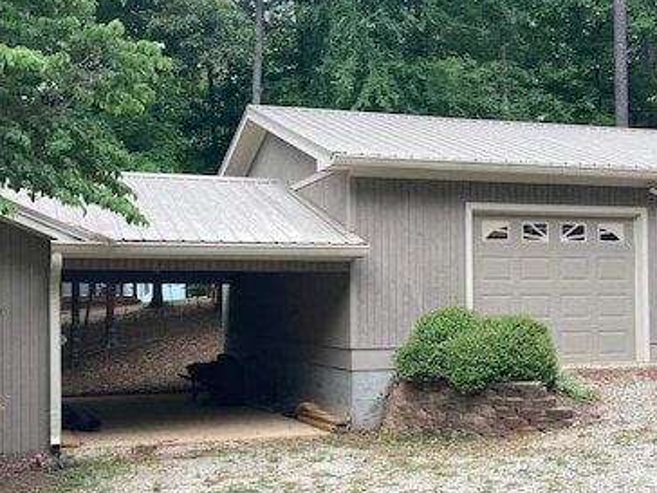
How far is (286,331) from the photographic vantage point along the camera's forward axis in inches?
493

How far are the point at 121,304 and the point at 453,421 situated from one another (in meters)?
19.1

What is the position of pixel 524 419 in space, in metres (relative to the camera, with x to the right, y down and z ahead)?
(1.97, 1.74, 8.62)

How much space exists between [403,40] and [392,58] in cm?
56

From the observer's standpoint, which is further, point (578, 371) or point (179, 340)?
point (179, 340)

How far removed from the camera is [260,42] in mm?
19863

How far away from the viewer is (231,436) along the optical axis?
989 cm

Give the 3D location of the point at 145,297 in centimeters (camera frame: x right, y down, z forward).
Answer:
(-630, 175, 2994)

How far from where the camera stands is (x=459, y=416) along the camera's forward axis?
896 cm

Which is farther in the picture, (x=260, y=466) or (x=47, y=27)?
(x=260, y=466)

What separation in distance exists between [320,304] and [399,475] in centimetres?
415

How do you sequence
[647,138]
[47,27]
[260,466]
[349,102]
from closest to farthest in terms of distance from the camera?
1. [47,27]
2. [260,466]
3. [647,138]
4. [349,102]

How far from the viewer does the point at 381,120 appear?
1378 centimetres

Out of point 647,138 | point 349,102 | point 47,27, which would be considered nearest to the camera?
point 47,27

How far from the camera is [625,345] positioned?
1151 centimetres

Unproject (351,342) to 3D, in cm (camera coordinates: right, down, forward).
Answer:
(26, 112, 1011)

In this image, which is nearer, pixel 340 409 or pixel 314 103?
pixel 340 409

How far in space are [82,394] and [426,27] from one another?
1201 centimetres

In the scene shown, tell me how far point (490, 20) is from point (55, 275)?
692 inches

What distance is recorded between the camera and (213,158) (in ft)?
74.3

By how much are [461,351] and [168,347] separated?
12200mm

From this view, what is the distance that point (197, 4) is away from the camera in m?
18.6

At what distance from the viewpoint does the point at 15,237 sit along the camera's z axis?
8942 mm
